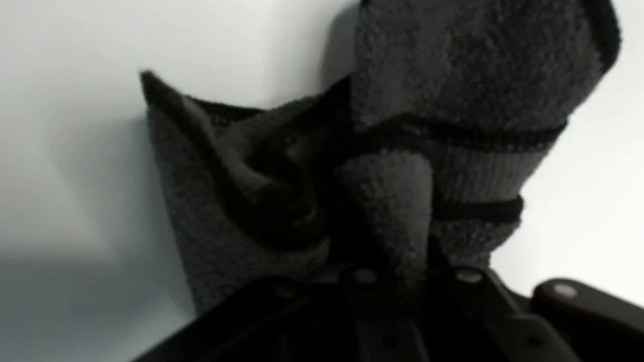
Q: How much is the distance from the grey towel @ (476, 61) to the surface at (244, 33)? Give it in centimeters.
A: 6.7 centimetres
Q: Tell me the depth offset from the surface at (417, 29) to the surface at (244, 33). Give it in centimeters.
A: 2.7 centimetres
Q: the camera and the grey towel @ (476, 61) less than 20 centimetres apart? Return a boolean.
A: true
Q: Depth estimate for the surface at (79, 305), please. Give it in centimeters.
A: 16.9 centimetres
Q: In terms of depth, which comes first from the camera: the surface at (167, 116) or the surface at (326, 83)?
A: the surface at (167, 116)
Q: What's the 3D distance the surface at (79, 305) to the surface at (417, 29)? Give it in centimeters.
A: 12.5 centimetres
